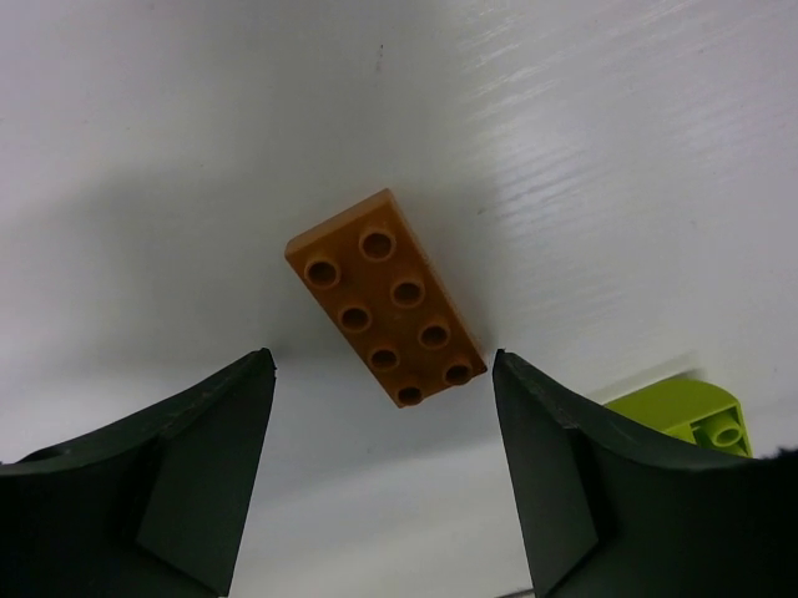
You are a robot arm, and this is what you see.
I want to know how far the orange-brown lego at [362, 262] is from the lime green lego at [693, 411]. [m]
Around 0.116 m
